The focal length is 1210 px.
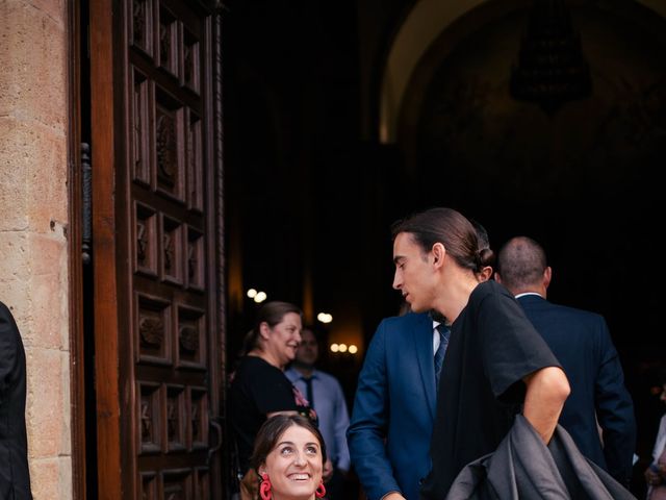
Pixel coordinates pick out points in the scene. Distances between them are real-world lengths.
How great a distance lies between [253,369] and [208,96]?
1.55 metres

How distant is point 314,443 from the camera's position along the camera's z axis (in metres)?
4.64

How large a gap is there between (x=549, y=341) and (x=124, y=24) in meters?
2.42

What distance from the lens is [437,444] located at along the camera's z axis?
3.64 metres

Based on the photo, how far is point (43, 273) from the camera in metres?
4.85

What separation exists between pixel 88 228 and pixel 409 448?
1.71 m

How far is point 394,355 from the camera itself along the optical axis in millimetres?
4828

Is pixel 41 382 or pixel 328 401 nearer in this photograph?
pixel 41 382

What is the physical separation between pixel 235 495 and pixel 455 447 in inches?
125

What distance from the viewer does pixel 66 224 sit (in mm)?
5051

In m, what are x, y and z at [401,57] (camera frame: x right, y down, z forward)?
(1.28, -3.60, 22.72)

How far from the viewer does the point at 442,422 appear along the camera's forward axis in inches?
143

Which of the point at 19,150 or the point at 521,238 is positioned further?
the point at 521,238

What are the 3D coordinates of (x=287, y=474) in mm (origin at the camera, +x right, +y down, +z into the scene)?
(-169, 838, 4531)

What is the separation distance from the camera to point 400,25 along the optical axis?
20156 mm

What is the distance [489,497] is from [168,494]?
284cm

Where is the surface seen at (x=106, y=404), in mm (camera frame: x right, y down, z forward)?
(-963, 657, 5160)

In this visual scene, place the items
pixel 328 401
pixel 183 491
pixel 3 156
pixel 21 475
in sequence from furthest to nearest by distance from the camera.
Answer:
1. pixel 328 401
2. pixel 183 491
3. pixel 3 156
4. pixel 21 475

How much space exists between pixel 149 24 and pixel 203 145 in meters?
0.87

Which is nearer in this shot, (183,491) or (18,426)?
(18,426)

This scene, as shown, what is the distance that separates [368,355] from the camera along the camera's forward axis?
4.93m

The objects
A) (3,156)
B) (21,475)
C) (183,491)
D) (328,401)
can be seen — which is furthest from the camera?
(328,401)

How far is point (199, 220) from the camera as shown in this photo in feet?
21.0
